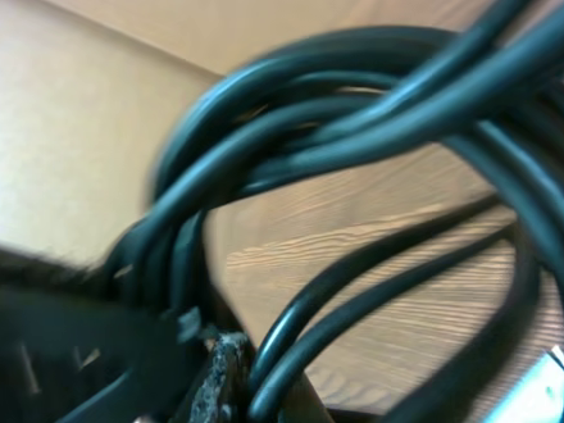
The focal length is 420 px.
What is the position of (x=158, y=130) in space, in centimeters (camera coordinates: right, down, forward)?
(-28.1, -18.4, 92.8)

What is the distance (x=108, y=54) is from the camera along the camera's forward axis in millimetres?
899

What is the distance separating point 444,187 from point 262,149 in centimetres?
32.0

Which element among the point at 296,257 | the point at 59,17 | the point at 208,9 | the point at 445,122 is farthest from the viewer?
the point at 59,17

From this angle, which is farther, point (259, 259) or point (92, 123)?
point (92, 123)

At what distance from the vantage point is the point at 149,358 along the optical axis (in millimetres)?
85

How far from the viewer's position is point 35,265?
0.100 meters

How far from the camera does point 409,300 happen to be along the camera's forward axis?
37.3 centimetres

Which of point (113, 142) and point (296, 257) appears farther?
point (113, 142)

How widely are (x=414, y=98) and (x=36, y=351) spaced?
0.278 feet

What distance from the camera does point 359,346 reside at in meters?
0.419

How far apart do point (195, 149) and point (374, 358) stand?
0.358 m

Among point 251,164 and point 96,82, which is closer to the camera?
point 251,164

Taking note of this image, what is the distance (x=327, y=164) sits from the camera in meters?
0.080

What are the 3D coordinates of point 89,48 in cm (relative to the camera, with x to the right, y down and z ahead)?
(-42.4, -35.9, 88.5)

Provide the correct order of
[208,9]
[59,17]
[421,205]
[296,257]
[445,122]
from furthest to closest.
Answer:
1. [59,17]
2. [208,9]
3. [296,257]
4. [421,205]
5. [445,122]

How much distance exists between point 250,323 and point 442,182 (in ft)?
1.450

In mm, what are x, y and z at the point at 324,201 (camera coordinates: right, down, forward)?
(58, -13, 571)

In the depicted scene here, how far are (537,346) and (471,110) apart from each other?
10.02 inches

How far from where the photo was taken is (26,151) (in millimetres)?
828

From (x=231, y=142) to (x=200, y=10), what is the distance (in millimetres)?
751

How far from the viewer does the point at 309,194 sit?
621mm

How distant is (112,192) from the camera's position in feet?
2.873
